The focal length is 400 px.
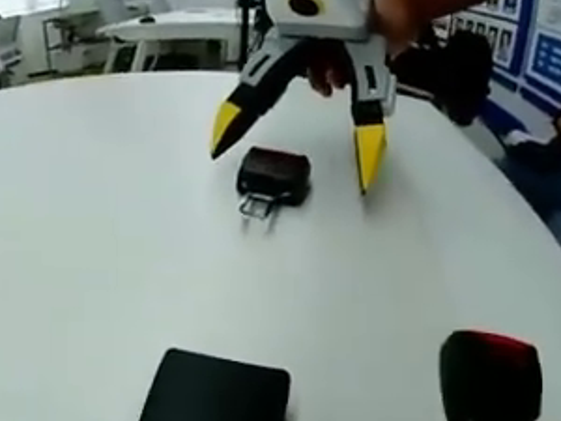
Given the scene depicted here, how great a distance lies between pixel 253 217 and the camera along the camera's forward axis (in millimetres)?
272

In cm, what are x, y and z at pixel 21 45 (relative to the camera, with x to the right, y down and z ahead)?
(-247.7, -189.2, 322.8)

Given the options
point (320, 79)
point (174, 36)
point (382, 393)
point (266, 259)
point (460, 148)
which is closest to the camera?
point (382, 393)

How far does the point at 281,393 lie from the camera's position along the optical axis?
0.418ft

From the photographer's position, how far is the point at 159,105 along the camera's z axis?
48.8 centimetres

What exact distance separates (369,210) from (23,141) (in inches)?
14.83

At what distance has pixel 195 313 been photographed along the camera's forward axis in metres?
0.192

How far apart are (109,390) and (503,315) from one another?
0.770 ft

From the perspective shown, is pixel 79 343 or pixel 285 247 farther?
pixel 285 247

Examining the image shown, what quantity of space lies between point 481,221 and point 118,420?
0.319 meters

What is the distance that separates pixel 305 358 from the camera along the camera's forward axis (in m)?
0.177

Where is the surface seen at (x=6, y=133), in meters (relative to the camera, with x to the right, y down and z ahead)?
(-0.337, -0.120, 0.416)

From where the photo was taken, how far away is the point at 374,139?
0.929ft

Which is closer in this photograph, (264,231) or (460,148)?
(264,231)

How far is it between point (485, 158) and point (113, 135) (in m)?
0.453

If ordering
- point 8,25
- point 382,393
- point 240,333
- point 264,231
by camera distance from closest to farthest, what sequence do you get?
point 382,393
point 240,333
point 264,231
point 8,25

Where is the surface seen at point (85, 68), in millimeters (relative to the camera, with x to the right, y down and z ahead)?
(-1904, -1592, 3606)

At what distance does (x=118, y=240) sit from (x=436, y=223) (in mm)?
237

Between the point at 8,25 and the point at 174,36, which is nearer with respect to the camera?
the point at 174,36

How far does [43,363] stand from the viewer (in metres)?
0.151

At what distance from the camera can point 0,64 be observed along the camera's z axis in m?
2.697

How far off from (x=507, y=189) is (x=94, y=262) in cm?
42.0

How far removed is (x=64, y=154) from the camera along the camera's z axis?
351 millimetres
